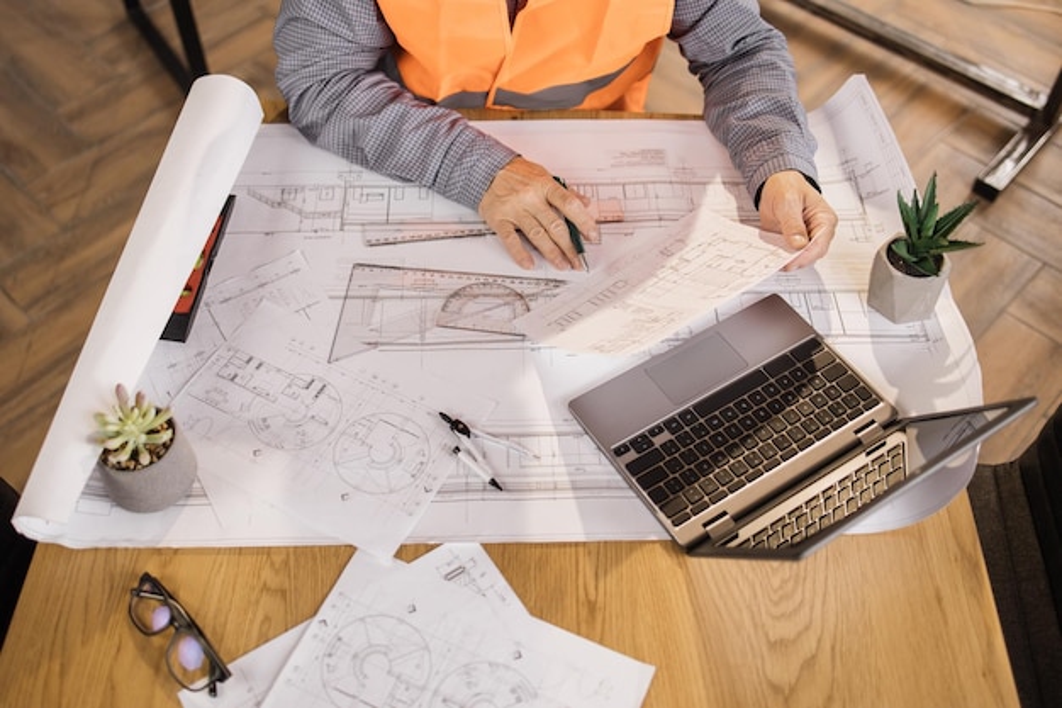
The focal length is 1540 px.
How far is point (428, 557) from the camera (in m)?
1.455
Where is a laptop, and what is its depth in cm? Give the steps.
Location: (769, 438)
Edges: (575, 418), (1030, 408)
Span in pixels = √((1030 - 575)² + (418 - 408)²) = 455 px
Actual span ≈ 45.1 cm
Depth = focal length · actual span / span in pixels = 1540 · 45.1 / 455 = 152.6 cm
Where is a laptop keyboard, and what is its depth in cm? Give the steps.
Location: (745, 432)
Edges: (640, 486), (854, 374)
Span in pixels = √((854 - 640)² + (486 - 374)²) = 242 px
Actual span ≈ 24.0 cm
Depth = focal length · actual span / span in pixels = 1540 · 24.0 / 242 = 152.7 cm
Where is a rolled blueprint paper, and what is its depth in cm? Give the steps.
Location: (143, 289)
Edges: (31, 533), (238, 82)
Span in pixels = √((238 - 31)² + (533 - 82)²) = 496 px
Actual span ≈ 49.8 cm
Depth = focal length · actual span / span in pixels = 1540 · 49.8 / 496 = 154.6 cm
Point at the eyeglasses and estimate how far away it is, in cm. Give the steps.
Location: (184, 640)
Edges: (138, 584), (216, 695)
Span in pixels = √((216 - 138)² + (695 - 584)²) = 136 px
Actual span ≈ 12.2 cm
Depth = focal length · actual span / span in pixels = 1540 · 12.2 / 136 = 138.1 cm
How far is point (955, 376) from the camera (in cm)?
159.5
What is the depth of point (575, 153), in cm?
179.5
